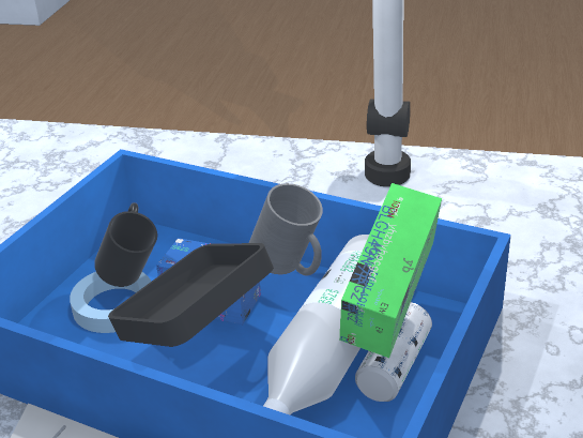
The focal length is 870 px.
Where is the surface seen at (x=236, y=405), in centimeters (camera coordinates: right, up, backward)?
(-5.5, -18.7, -88.1)

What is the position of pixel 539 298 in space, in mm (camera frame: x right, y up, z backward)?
(335, -107, -1187)

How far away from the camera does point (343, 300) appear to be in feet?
3.091

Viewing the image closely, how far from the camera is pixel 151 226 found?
3.837 feet

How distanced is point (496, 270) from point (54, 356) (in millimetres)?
531

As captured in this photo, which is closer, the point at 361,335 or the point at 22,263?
the point at 361,335

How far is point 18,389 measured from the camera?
1.050m

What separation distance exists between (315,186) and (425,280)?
1.064 ft

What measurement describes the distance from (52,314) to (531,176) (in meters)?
0.793

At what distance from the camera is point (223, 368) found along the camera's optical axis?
3.586ft

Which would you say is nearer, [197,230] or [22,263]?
[22,263]

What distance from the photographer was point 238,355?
111.3 centimetres

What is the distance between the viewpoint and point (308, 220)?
115.3 cm

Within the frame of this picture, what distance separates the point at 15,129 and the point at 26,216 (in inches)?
12.88

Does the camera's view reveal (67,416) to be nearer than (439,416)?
No

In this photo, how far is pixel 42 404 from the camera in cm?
104.4

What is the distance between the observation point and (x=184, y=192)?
51.35 inches
